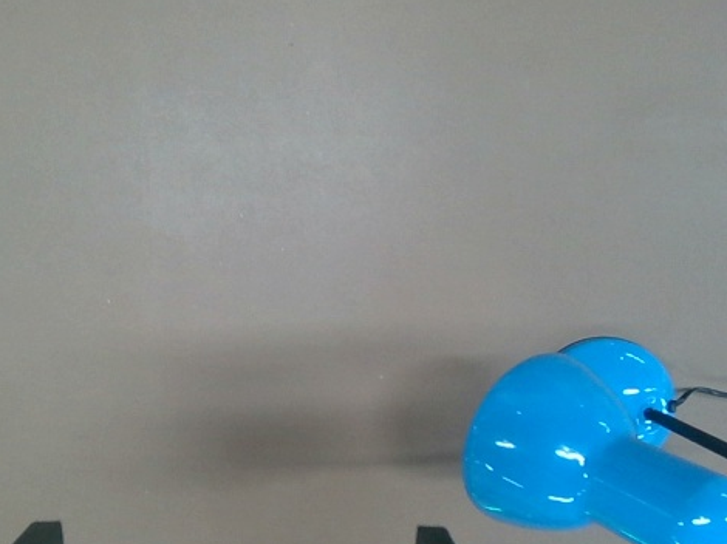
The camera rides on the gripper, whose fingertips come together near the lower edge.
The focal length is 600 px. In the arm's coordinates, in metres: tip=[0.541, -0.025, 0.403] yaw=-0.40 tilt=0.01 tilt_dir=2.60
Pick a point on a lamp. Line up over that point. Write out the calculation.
Lamp: at (607, 448)
Going straight down, the gripper lands at: (274, 334)
Offset right in the image ≈ 0.188 m
Offset up in the image ≈ -0.033 m
Image right, in the arm's axes = (cos(yaw), sin(yaw)) = (cos(-0.40), sin(-0.40)) = (0.921, -0.389)
Image up, in the arm's axes = (-sin(yaw), cos(yaw)) = (0.389, 0.921)
Move = offset right × image right + offset up × image up = 0.188 × (0.921, -0.389) + (-0.033) × (0.389, 0.921) = (0.160, -0.104) m
New position = tip + move = (0.541, -0.025) + (0.160, -0.104) = (0.701, -0.129) m
Length of the move = √(0.160² + (-0.104)²) = 0.191 m
Lined up to begin with (within 0.02 m)? 0.191 ≥ 0.02, so no
